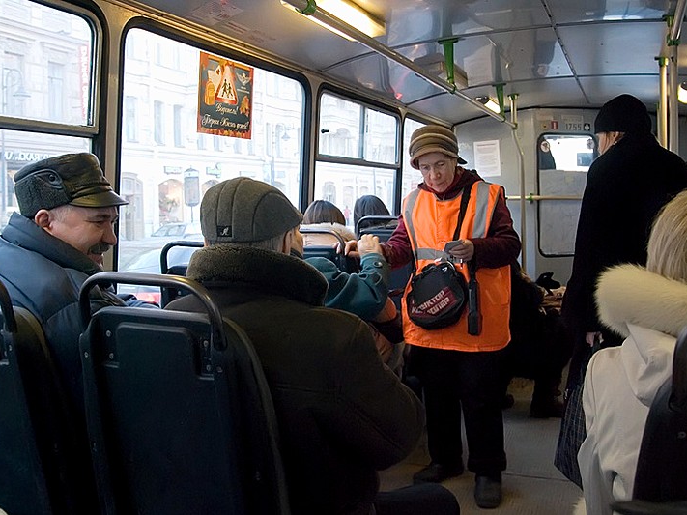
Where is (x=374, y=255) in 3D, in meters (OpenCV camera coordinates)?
(0.12, -0.01, 2.70)

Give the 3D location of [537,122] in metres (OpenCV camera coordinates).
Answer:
(1.99, -1.39, 7.00)

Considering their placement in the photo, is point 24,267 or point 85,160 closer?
point 24,267

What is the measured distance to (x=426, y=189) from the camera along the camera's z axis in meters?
2.85

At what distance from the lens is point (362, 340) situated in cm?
140

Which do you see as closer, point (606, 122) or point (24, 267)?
point (24, 267)

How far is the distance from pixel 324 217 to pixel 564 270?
13.4 ft

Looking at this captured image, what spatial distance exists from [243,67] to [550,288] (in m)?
3.03

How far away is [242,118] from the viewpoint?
3.86m

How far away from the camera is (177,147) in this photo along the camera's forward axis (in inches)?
134

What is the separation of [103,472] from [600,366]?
3.60ft

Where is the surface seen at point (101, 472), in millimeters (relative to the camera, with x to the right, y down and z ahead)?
(-536, 478, 1494)

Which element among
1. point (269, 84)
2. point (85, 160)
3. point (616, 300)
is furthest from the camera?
point (269, 84)

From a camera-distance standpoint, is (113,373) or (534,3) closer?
(113,373)

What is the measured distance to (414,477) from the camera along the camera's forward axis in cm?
305

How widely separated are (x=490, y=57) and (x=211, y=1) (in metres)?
2.30

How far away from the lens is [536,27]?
13.1ft

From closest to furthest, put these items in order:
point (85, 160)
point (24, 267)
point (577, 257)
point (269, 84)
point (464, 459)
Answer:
point (24, 267) → point (85, 160) → point (577, 257) → point (464, 459) → point (269, 84)

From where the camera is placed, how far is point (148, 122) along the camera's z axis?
3200 millimetres

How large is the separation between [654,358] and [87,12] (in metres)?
2.58

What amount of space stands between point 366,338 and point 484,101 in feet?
16.8

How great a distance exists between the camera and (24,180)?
1.99 meters

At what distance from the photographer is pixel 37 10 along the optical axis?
263 centimetres
